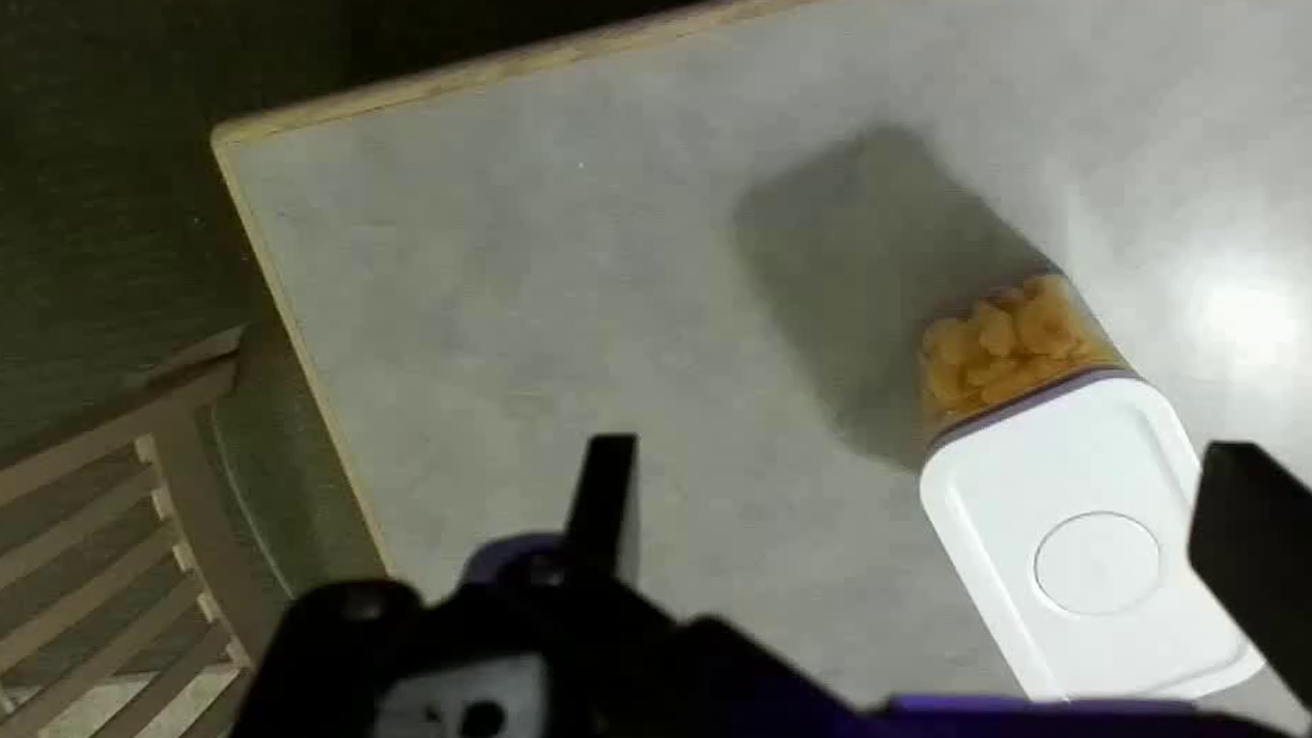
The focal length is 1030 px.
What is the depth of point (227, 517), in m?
1.012
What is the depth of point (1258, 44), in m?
0.498
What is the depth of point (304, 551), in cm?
104.1
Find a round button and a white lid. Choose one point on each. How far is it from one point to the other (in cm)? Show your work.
Round button: at (1097, 565), depth: about 43.1 cm
White lid: at (1059, 488), depth: about 41.9 cm
Difference in the image plane: about 3.9 cm
Depth difference = 43.1 - 41.9 = 1.2 cm
Total distance = sqrt(difference in the image plane^2 + depth difference^2) = sqrt(3.9^2 + 1.2^2) = 4.1 cm
